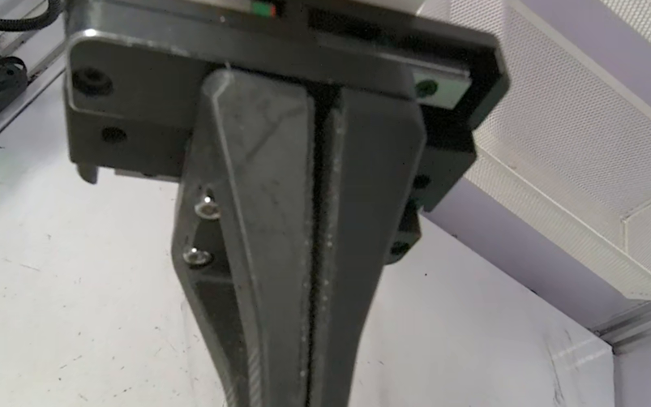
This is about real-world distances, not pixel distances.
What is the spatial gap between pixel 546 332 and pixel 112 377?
1.680 ft

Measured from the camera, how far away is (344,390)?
0.103 metres

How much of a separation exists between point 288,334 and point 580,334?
69.7cm

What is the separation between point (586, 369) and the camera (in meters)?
0.675

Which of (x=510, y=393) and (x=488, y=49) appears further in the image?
(x=510, y=393)

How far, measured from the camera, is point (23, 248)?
16.24 inches

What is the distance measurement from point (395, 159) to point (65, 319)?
0.367m

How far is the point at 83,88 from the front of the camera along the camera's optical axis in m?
0.111

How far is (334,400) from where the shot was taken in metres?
0.101

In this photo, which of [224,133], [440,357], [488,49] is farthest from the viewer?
[440,357]

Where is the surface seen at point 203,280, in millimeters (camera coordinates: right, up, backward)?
(-32, -19, -138)

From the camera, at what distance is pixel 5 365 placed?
36.2 cm

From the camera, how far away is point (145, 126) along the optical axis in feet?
0.420

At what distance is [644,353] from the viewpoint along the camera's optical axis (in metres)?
0.719

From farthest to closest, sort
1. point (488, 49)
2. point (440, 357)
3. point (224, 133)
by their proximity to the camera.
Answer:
point (440, 357) → point (488, 49) → point (224, 133)

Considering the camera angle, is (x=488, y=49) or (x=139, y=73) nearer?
(x=139, y=73)

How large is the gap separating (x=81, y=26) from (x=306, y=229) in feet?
0.181

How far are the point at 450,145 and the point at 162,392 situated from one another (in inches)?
13.52

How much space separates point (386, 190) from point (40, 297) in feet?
1.226

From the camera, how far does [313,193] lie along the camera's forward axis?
11.3 cm

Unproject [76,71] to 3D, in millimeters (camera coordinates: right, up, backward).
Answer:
(-49, 24, -106)

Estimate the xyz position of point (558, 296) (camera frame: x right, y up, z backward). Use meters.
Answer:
(0.298, -0.116, -0.726)
